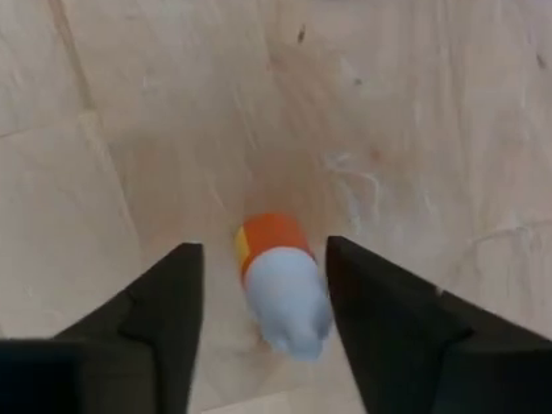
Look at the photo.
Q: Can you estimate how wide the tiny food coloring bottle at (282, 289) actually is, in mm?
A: It measures about 17mm.
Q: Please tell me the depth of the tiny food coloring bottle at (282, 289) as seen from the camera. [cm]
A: It's roughly 8.9cm from the lens.
